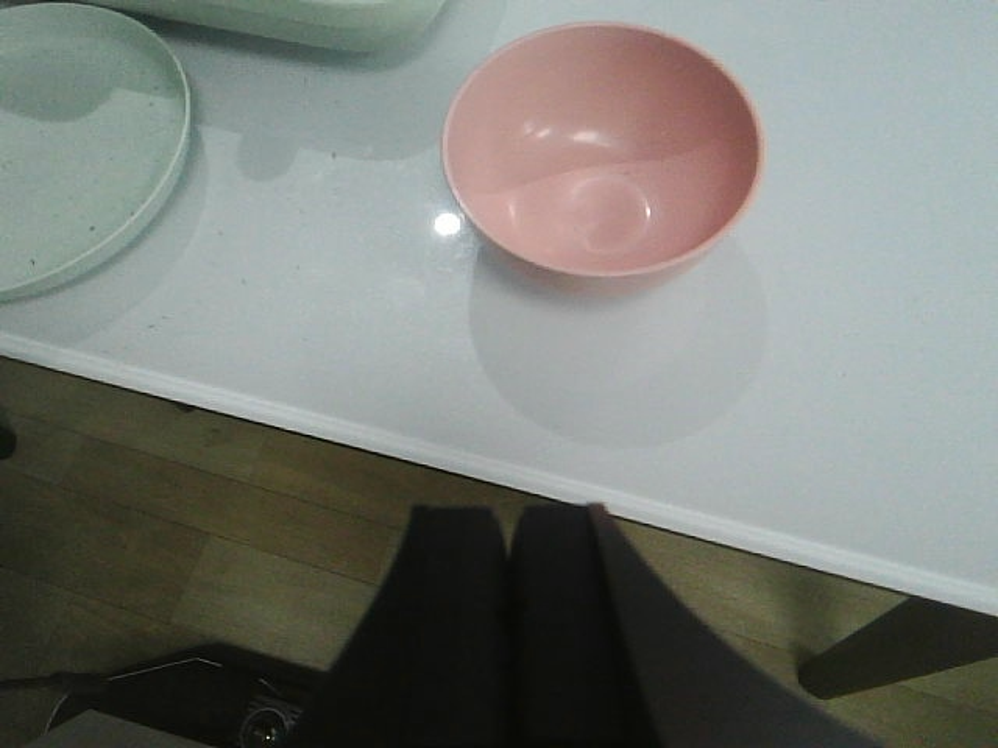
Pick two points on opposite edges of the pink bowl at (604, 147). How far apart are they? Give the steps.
True size ≈ 13.2 cm
Opposite edges: (443, 149), (760, 149)
Size in the image = 760 − 443 = 317 px
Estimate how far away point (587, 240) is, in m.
0.370
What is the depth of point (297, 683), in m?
0.963
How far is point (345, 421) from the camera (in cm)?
34.0
